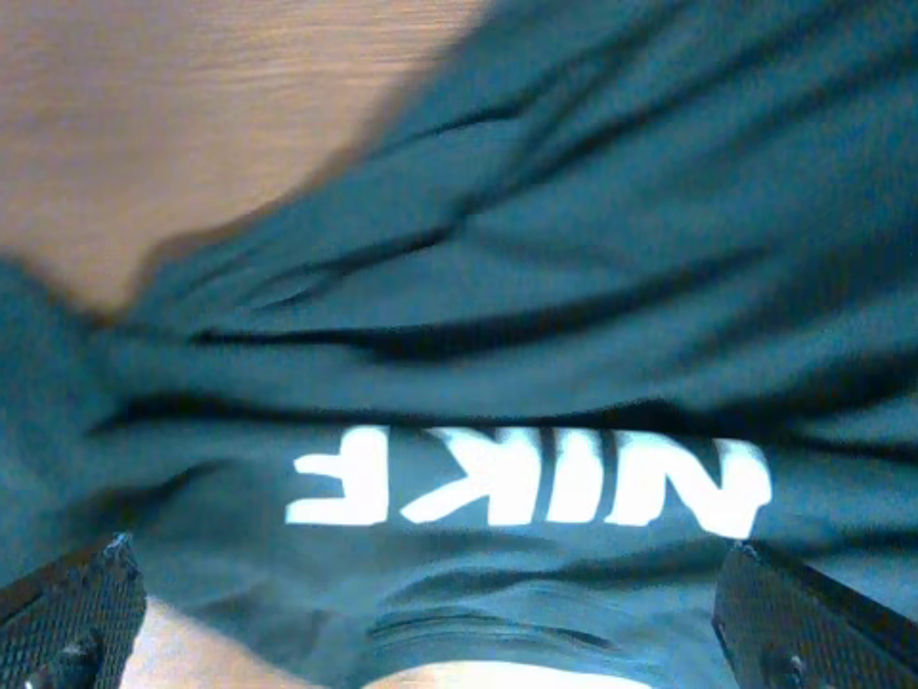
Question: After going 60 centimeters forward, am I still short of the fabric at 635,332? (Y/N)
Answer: N

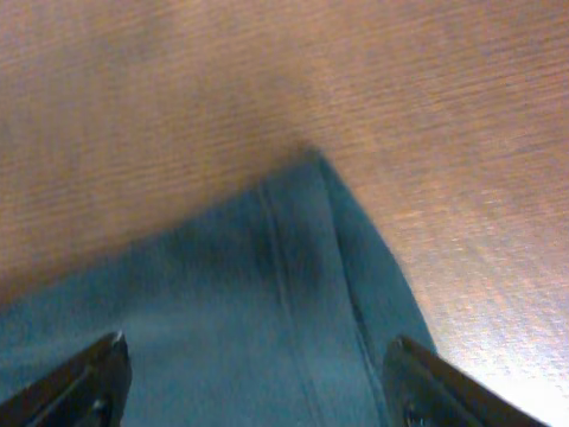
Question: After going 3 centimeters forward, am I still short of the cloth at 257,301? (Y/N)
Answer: Y

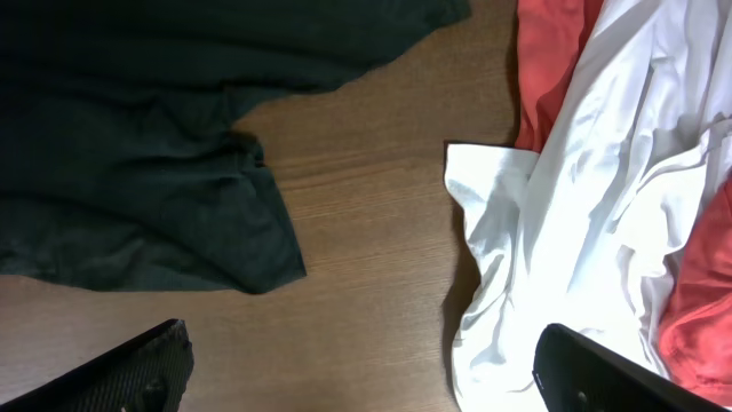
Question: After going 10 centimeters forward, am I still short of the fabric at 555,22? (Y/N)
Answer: Y

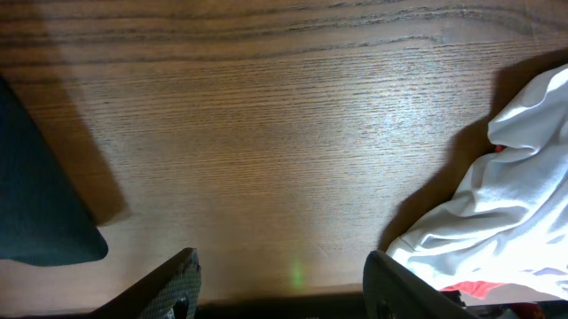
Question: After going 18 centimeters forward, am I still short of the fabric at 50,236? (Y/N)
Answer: N

